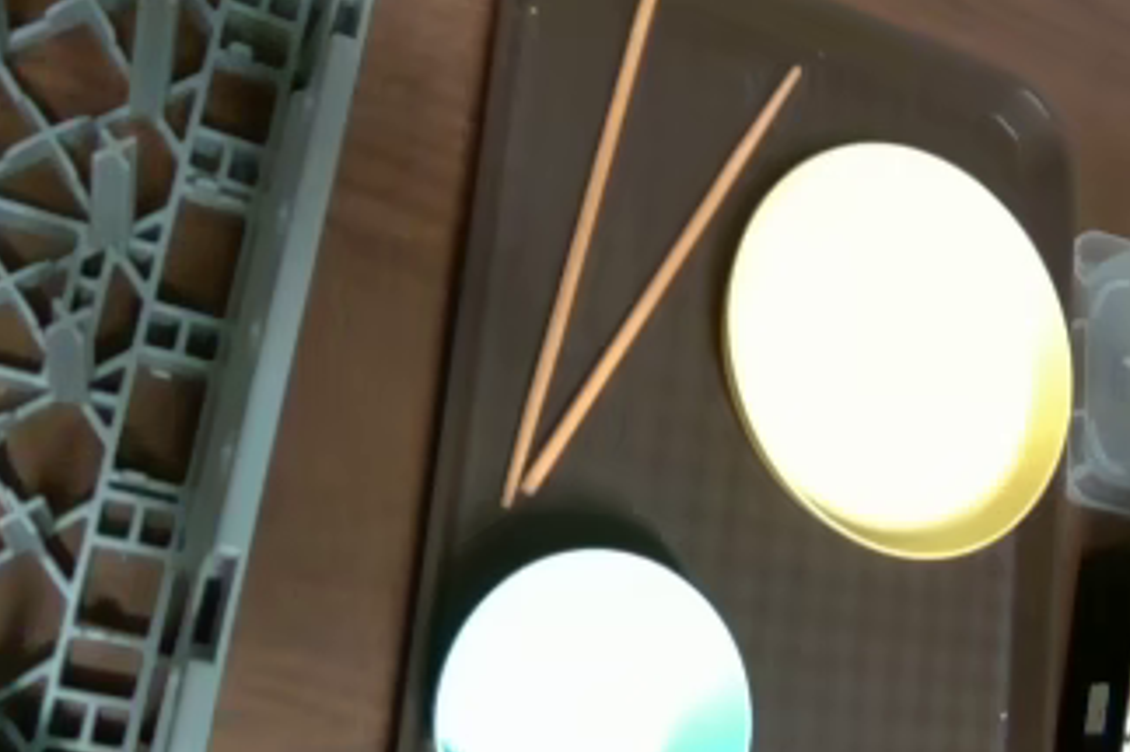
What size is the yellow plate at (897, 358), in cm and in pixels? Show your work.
Real size ≈ 18.5 cm
Edge pixels: (897, 148), (897, 554)
Apparent size = 554 - 148 = 406 px
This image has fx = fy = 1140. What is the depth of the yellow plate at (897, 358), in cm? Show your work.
Depth = focal length × real size / apparent size = 1140 × 18.5 / 406 = 51.9 cm
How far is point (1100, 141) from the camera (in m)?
0.586
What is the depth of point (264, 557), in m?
0.414
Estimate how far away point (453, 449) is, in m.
0.440
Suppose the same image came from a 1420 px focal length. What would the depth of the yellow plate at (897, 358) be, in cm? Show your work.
Depth = focal length × real size / apparent size = 1420 × 18.5 / 406 = 64.7 cm
